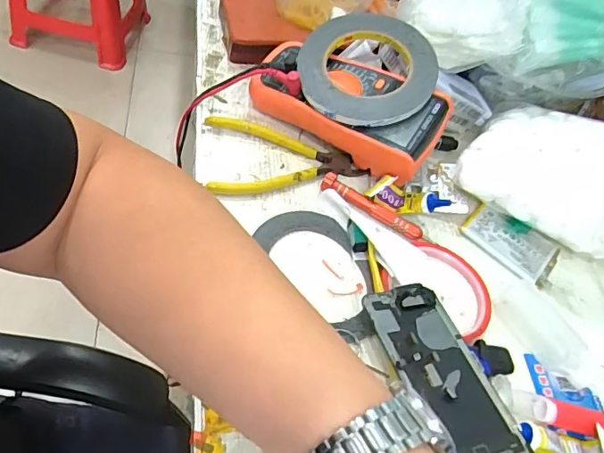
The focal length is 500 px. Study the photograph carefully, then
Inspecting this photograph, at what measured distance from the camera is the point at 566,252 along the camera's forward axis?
0.479 metres

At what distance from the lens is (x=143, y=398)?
17.11 inches

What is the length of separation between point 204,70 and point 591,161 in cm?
37.9

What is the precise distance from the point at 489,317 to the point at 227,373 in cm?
24.6

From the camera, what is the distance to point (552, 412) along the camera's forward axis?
1.180 ft

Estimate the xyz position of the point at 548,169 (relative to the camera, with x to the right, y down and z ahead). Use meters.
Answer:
(0.220, -0.051, 0.461)

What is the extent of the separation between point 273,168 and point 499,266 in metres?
0.217

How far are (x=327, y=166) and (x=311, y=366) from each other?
27.3 cm

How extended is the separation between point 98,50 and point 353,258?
158.9cm

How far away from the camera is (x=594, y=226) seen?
456mm

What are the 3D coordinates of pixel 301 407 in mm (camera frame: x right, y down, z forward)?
(-1, 75, 208)

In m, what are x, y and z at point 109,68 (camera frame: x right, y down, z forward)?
(-0.674, -0.553, 1.715)

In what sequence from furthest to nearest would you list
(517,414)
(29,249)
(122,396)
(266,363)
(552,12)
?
(552,12)
(122,396)
(517,414)
(29,249)
(266,363)

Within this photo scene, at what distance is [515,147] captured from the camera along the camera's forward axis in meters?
0.469

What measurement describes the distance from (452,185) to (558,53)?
156 mm

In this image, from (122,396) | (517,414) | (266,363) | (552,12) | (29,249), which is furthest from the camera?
(552,12)

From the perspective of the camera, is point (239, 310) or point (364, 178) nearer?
point (239, 310)

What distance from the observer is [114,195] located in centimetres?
27.0

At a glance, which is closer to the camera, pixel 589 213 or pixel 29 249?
pixel 29 249

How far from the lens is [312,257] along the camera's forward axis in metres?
0.409

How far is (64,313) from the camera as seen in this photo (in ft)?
1.373

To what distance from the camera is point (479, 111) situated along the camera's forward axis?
20.15 inches
